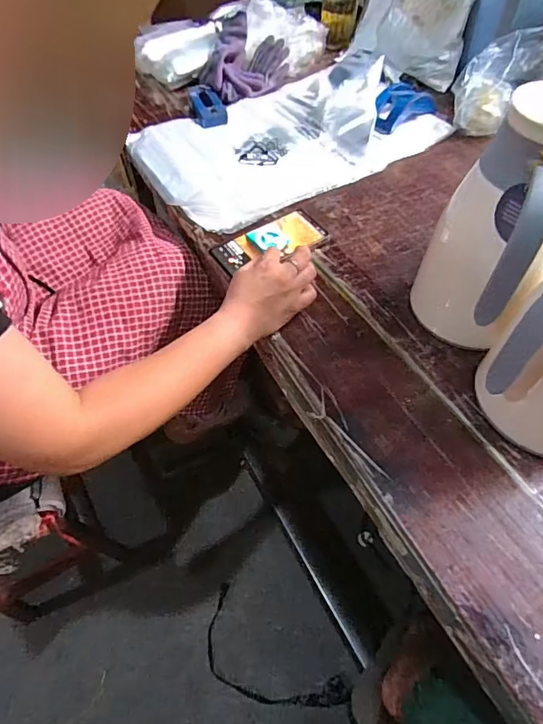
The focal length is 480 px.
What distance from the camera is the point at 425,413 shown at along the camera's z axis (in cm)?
51.5

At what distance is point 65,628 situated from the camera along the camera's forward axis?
38.59 inches

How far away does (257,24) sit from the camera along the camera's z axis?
93.1cm

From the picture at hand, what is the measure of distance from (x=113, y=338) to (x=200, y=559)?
677 mm

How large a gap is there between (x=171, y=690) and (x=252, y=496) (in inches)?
15.94

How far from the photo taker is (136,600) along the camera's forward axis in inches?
40.60

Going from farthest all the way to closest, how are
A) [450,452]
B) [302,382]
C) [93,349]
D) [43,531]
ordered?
1. [43,531]
2. [93,349]
3. [302,382]
4. [450,452]

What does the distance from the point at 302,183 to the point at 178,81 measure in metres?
0.396

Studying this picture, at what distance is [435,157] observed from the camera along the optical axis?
31.40 inches

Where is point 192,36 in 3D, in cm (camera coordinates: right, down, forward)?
(-16.2, -67.2, 96.2)

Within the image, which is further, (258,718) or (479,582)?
(258,718)

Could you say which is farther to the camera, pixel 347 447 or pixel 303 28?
pixel 303 28

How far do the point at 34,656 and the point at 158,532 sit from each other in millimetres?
318

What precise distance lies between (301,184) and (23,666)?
103.9 centimetres

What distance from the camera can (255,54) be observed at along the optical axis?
0.929 meters

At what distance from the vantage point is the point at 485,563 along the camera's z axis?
1.401 feet

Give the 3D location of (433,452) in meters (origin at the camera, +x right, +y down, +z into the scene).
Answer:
(0.163, 0.091, 0.491)

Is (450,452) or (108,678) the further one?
(108,678)

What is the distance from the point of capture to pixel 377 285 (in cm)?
62.3

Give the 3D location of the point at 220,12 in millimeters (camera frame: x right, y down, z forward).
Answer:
(-108, -740, 988)

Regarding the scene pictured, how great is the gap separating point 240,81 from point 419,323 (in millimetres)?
624

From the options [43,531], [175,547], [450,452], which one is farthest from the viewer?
[175,547]

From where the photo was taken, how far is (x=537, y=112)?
15.08 inches
